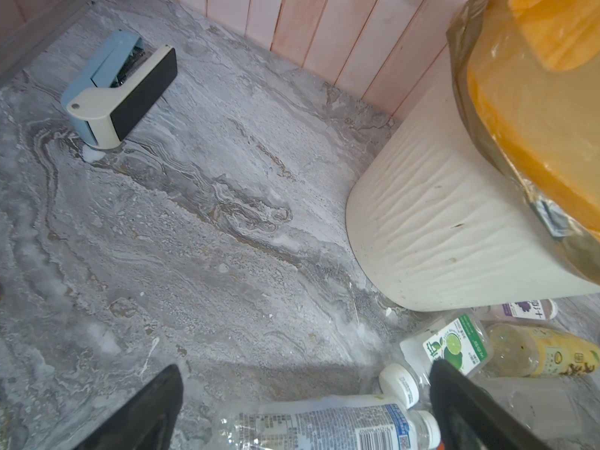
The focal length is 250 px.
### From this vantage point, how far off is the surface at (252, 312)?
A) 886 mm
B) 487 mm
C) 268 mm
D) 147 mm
C

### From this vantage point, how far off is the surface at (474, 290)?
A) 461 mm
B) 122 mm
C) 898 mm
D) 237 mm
D

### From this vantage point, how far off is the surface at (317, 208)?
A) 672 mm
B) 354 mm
B

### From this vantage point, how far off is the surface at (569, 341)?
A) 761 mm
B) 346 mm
B

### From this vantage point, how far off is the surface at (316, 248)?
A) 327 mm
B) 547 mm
A

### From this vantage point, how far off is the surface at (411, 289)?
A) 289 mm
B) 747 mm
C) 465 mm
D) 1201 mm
A

